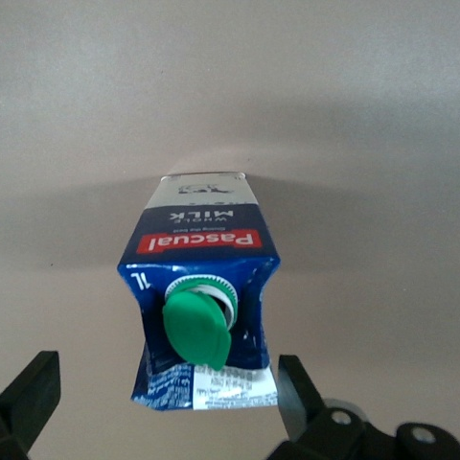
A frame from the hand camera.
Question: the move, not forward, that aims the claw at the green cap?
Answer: right 1.3 cm and up 2.9 cm

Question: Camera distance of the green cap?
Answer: 14.4 cm

